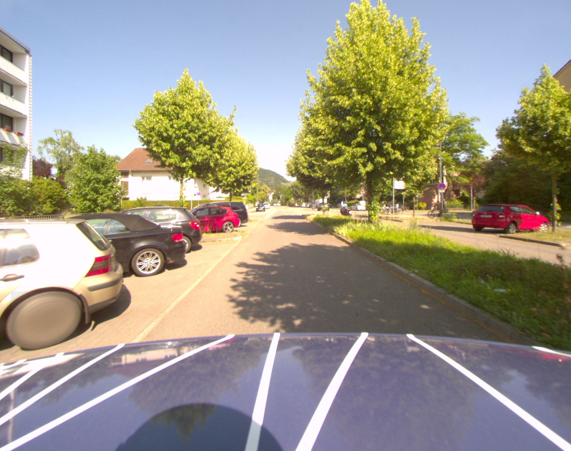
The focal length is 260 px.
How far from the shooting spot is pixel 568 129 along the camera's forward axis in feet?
31.6

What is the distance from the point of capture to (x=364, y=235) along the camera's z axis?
9.87m

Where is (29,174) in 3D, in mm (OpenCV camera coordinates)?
(-21319, -4265, 20569)

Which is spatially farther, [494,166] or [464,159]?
[464,159]

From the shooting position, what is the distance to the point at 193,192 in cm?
4255

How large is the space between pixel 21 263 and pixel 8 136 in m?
24.9

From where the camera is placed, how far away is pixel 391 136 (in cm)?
919

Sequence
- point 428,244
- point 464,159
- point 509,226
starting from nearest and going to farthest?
1. point 428,244
2. point 509,226
3. point 464,159

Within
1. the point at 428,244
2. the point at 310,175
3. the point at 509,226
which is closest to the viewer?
the point at 428,244

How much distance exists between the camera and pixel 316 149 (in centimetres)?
1112

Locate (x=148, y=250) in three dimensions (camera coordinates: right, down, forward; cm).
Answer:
(-295, 53, 555)

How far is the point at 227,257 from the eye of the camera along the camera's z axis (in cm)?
812

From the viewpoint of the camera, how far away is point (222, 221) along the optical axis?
13.4 metres

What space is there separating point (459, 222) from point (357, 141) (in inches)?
637

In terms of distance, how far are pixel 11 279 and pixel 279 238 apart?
954 centimetres

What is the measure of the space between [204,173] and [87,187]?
57.8 feet

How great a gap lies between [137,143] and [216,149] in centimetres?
308

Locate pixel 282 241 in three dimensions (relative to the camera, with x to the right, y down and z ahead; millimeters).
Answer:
(-168, 635, 10935)

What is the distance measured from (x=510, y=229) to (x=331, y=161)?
939 centimetres

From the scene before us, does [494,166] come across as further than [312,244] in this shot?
Yes

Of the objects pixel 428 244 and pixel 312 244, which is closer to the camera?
pixel 428 244

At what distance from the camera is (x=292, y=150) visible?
2102 centimetres

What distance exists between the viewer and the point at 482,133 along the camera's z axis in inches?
1589
